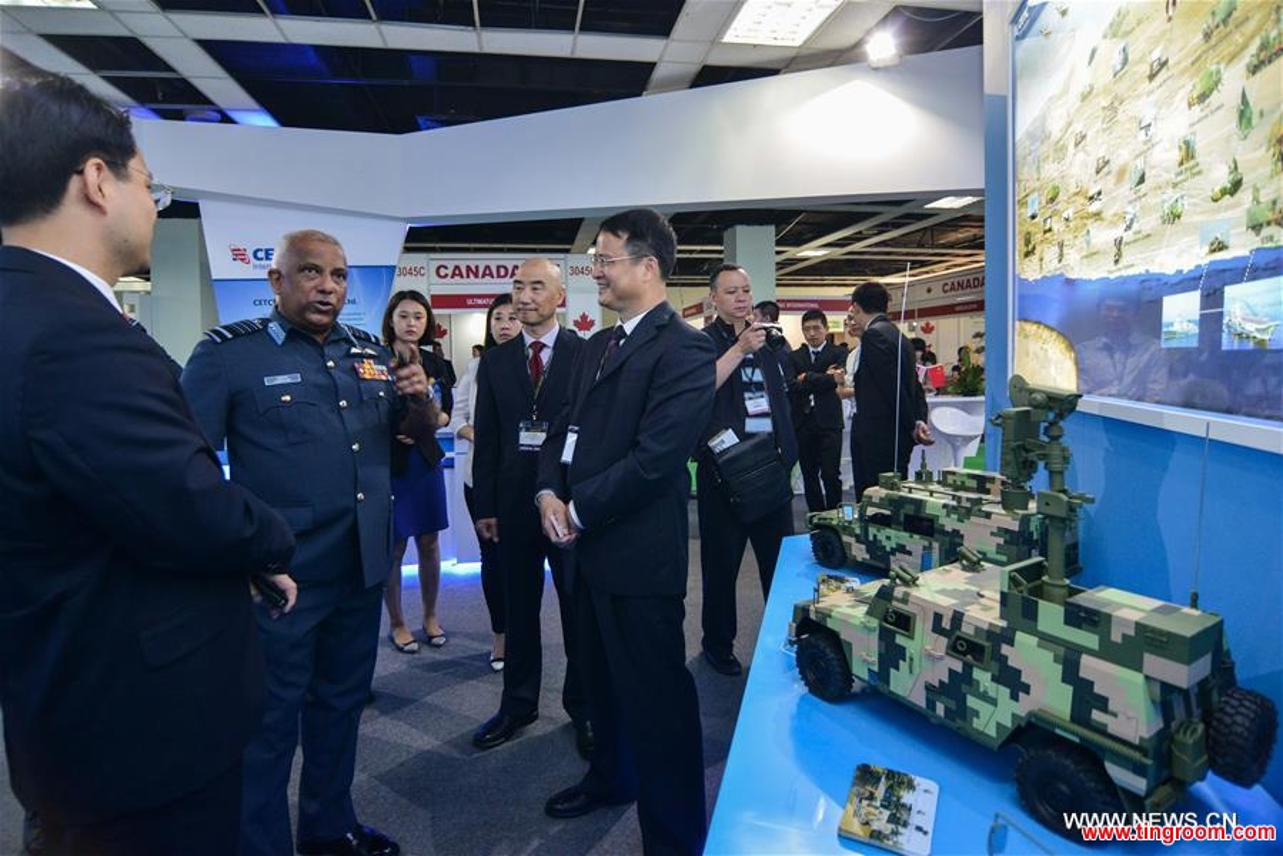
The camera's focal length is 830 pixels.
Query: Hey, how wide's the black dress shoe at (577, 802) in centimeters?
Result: 10 cm
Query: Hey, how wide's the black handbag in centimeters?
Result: 30 cm
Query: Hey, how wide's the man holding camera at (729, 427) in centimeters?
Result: 41 cm
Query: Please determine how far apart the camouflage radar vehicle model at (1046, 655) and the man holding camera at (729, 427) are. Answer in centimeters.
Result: 193 cm
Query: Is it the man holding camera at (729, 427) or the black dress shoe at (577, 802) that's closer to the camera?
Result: the black dress shoe
